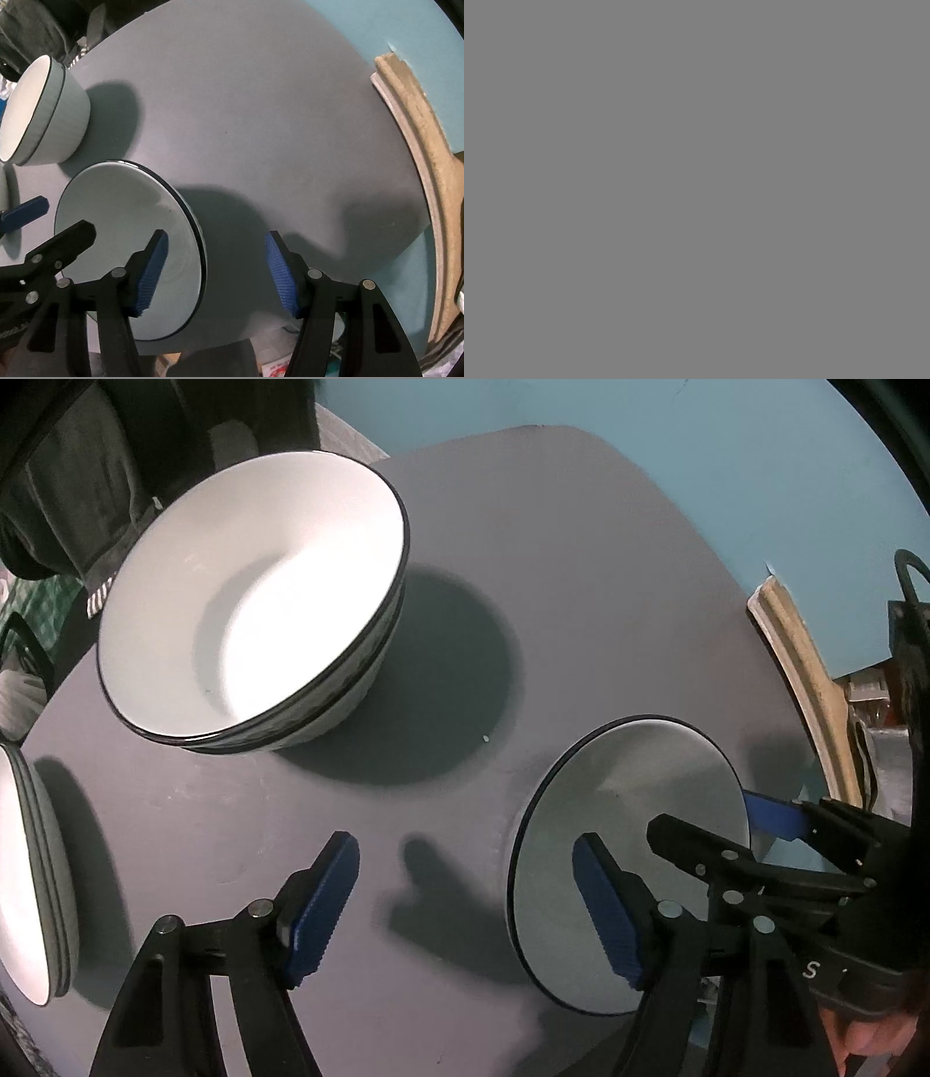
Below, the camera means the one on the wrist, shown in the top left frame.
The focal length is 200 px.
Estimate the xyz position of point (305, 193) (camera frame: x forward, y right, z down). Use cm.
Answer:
(15.0, 5.8, 0.4)

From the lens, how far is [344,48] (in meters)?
0.15

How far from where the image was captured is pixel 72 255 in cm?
8.1

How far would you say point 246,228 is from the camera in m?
0.15

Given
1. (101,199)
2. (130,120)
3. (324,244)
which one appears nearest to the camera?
(101,199)

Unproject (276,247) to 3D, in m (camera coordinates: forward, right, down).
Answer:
(0.100, 0.024, 0.031)

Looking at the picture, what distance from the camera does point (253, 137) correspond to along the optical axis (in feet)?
0.51

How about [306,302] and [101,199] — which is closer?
[306,302]

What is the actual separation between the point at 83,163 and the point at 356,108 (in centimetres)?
28.4

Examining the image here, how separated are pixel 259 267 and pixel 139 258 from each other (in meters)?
0.10

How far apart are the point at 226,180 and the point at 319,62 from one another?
0.15 m

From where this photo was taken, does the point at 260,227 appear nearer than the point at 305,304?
No

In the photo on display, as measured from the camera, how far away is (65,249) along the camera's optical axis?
0.255ft

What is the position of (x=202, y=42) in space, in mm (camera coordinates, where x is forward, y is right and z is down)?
(165, -28, -154)

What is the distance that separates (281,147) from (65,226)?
0.18 m

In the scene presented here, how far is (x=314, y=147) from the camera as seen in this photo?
151 mm

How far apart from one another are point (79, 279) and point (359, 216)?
23.7 centimetres

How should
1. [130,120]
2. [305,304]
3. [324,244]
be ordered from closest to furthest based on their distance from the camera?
[305,304] < [324,244] < [130,120]

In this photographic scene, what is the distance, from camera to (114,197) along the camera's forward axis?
129 mm

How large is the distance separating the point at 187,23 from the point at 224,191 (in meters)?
0.20

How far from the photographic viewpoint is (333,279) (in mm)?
142

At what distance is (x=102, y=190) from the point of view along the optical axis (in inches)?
4.81
